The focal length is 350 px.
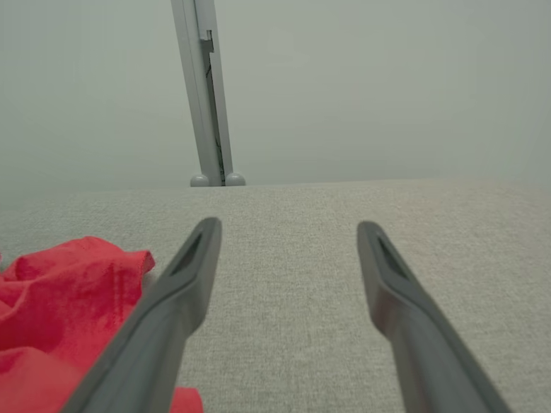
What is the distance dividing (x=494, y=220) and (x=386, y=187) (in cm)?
11.4

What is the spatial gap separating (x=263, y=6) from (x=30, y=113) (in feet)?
1.50

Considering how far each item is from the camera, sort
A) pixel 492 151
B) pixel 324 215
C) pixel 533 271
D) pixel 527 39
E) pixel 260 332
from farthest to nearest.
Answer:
pixel 492 151 → pixel 527 39 → pixel 324 215 → pixel 533 271 → pixel 260 332

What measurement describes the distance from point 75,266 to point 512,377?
0.24 metres

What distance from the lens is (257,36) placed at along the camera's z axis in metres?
0.56

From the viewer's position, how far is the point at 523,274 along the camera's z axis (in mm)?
241

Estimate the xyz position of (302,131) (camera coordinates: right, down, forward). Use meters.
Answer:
(0.050, -0.141, 0.641)

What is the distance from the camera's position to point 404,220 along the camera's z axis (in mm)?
311

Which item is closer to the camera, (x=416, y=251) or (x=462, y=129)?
(x=416, y=251)

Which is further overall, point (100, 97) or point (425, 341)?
point (100, 97)

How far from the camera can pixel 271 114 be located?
0.63m

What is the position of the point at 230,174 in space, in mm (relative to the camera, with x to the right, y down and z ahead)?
(-88, -65, 692)

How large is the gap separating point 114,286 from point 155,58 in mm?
491

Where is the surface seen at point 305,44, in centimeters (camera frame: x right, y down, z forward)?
(5.0, -26.7, 56.3)

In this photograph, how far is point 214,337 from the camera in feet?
0.68

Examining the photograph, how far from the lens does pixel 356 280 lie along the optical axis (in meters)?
0.24

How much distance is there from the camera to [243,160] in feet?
2.22

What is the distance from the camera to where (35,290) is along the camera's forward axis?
18.2 centimetres

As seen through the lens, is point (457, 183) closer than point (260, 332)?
No

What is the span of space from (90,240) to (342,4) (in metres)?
0.50

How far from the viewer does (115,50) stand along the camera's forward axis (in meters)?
0.58

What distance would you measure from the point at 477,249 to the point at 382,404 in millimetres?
165

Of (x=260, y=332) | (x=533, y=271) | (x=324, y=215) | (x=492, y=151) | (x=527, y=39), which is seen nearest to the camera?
(x=260, y=332)
